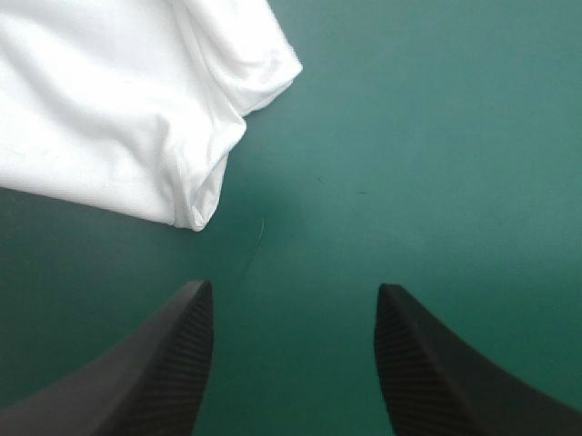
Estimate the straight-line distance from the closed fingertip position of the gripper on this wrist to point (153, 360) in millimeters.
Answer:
49

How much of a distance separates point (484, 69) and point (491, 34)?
0.061ft

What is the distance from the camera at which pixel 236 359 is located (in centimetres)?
24.1

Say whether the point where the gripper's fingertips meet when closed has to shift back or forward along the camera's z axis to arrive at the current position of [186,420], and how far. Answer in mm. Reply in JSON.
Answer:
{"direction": "back", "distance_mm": 24}

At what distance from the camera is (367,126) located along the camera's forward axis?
0.787 ft

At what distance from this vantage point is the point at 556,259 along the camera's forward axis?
0.263 metres

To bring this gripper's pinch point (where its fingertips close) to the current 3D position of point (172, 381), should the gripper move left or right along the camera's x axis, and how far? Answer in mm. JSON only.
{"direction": "left", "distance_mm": 24}

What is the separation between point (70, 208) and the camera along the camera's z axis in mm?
221

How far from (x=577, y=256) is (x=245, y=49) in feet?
0.730

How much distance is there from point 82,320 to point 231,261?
0.079 m

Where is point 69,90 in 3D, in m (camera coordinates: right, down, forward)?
(-0.104, -0.050, 0.213)

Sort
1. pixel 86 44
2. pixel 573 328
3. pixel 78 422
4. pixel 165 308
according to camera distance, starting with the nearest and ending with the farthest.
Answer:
pixel 78 422, pixel 165 308, pixel 86 44, pixel 573 328

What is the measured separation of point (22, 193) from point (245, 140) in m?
0.110

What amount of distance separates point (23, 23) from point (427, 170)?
0.212 meters

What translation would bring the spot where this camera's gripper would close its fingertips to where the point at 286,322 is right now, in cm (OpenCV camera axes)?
(-0.3, 3.6, 12.1)

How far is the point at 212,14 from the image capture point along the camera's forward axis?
21.6cm

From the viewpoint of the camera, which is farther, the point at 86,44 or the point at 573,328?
the point at 573,328

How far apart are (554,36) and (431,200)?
114 millimetres

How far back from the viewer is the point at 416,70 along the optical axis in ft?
0.792

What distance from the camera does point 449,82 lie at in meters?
0.245

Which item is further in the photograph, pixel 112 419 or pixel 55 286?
pixel 55 286

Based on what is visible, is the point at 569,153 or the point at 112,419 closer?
the point at 112,419

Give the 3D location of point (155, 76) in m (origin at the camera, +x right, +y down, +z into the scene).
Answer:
(-0.065, -0.058, 0.218)

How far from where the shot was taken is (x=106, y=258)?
226 mm

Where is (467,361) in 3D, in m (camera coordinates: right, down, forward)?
(0.032, 0.030, 0.082)

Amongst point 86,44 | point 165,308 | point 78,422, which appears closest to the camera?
point 78,422

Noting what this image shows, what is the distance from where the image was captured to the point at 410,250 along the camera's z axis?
25.0 cm
